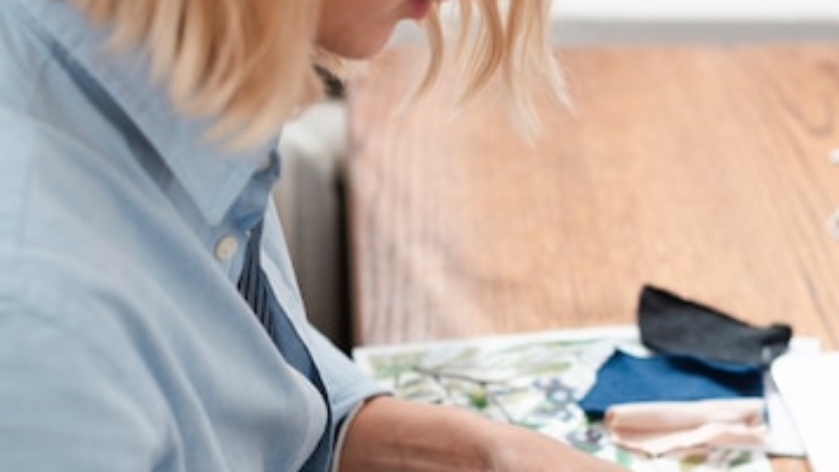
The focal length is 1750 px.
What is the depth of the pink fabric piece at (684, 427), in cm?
114.2
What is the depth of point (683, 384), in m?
1.183
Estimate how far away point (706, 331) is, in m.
1.216
